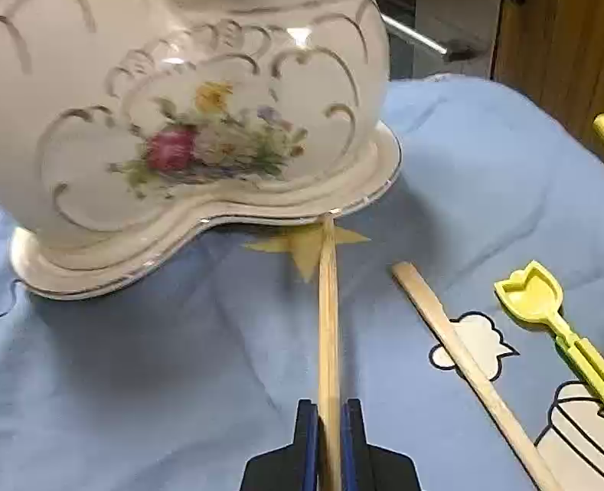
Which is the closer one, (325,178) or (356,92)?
(356,92)

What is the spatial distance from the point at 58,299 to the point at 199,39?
4.46 inches

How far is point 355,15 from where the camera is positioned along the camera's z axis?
147 millimetres

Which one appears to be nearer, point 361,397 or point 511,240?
point 361,397

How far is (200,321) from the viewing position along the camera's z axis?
177 millimetres

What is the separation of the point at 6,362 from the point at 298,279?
0.426 feet

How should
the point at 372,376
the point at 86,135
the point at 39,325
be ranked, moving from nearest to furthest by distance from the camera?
1. the point at 86,135
2. the point at 372,376
3. the point at 39,325

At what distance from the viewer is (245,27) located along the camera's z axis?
0.14 meters

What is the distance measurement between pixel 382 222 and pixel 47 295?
149 mm

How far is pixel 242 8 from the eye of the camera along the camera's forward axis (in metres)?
0.13

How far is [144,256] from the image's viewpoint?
17.7cm

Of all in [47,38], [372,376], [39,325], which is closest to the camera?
[47,38]

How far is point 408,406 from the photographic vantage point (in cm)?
14.7

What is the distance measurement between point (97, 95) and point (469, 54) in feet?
2.06

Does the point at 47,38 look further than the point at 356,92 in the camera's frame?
No

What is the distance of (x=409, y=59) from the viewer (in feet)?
2.56

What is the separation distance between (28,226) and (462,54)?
63.6cm

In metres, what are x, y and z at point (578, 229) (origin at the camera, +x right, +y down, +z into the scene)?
(0.133, -0.011, 0.201)

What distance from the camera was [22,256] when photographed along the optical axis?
18.5 centimetres

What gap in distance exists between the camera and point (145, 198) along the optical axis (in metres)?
0.17

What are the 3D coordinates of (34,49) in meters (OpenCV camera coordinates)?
(-0.076, -0.058, 0.111)

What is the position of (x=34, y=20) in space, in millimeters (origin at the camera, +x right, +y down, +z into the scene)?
(-75, -66, 107)

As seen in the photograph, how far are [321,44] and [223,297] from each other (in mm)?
102
